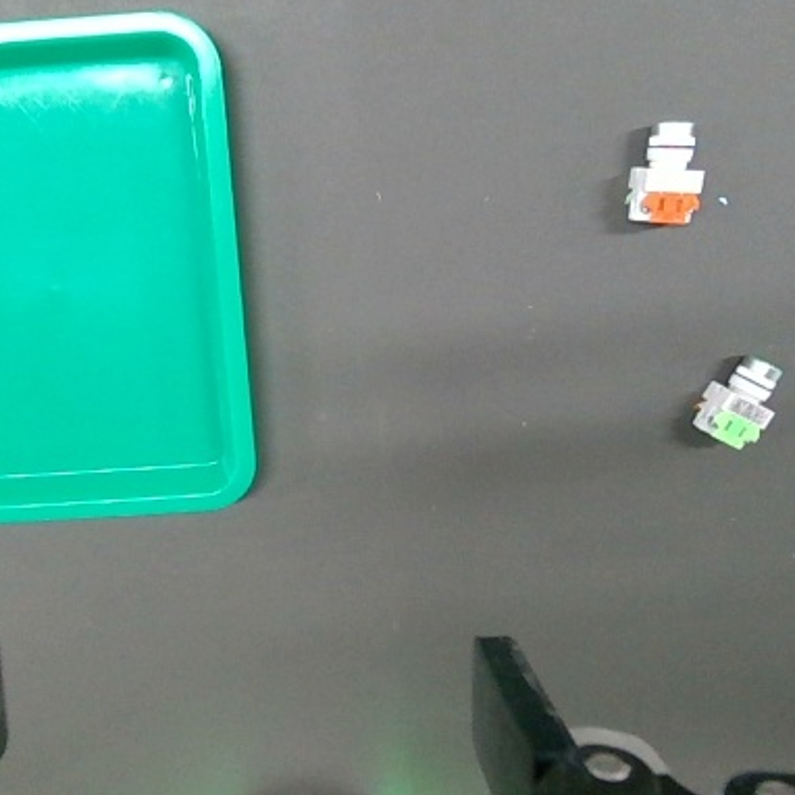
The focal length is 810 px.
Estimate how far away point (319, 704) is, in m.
0.665
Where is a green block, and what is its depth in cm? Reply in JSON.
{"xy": [737, 404], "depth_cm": 56.5}
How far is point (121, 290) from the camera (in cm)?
56.2
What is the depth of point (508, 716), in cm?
12.3
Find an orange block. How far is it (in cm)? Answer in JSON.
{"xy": [667, 180], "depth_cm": 51.4}
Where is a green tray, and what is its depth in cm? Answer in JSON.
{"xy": [36, 275], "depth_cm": 55.9}
